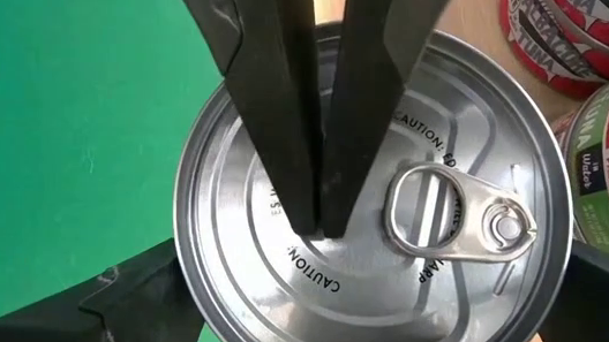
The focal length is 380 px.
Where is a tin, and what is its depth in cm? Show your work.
Pixel: (331, 310)
Opposite edges: (185, 276), (566, 180)
Size in pixels = sqrt((566 - 185)**2 + (276 - 180)**2) = 393 px
Real size ~ 8.4 cm
Depth = focal length * real size / size in pixels = 380 * 8.4 / 393 = 8.1 cm
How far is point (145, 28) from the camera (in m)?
0.33
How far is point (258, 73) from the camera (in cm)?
6.4
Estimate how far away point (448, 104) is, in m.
0.09
